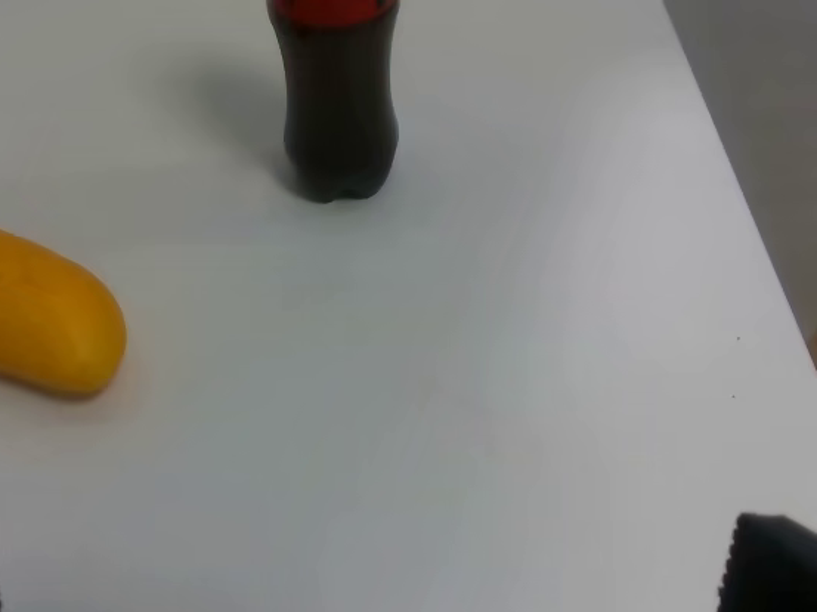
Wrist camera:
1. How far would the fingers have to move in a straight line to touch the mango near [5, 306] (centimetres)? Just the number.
32.3
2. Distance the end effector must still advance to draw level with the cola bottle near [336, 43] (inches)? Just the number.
13.4
